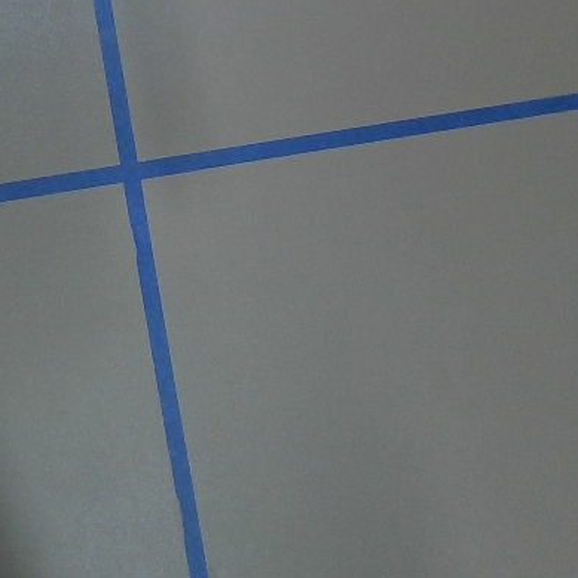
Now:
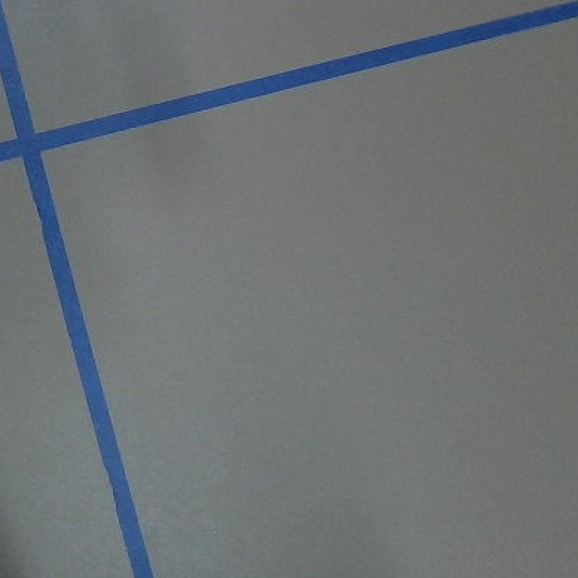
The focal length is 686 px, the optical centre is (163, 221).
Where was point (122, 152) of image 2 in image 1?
[219, 187]
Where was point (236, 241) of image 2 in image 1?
[320, 283]
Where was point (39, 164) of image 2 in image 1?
[139, 191]
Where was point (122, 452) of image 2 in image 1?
[193, 480]
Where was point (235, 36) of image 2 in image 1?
[336, 85]
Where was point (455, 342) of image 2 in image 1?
[520, 400]
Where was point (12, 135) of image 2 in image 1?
[116, 162]
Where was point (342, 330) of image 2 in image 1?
[414, 379]
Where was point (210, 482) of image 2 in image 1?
[275, 517]
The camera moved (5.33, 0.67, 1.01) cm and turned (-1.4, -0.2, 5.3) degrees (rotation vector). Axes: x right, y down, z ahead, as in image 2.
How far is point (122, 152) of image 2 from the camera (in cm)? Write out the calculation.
Match in image 1: (219, 187)
Lens distortion: small
With the camera's turn undone = (219, 187) rotated by (1.4, 0.2, -5.3) degrees = (217, 165)
Parallax in x = 217 - 122 = 95 px
Pixels from centre = 217 - 163 = 54 px
Depth = (focal length * move right - pixels from centre * move ahead) / parallax = (686 * 5.33 - 54 * 1.01) / 95 = (3656.38 - 54.54) / 95 = 3601.84 / 95 = 37.9 cm
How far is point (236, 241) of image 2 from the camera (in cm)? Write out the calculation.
Match in image 1: (320, 283)
Lens distortion: small
With the camera's turn undone = (320, 283) rotated by (1.4, 0.2, -5.3) degrees = (327, 251)
Parallax in x = 327 - 236 = 91 px
Pixels from centre = 327 - 163 = 164 px
Depth = (focal length * move right - pixels from centre * move ahead) / parallax = (686 * 5.33 - 164 * 1.01) / 91 = (3656.38 - 165.64) / 91 = 3490.74 / 91 = 38.4 cm
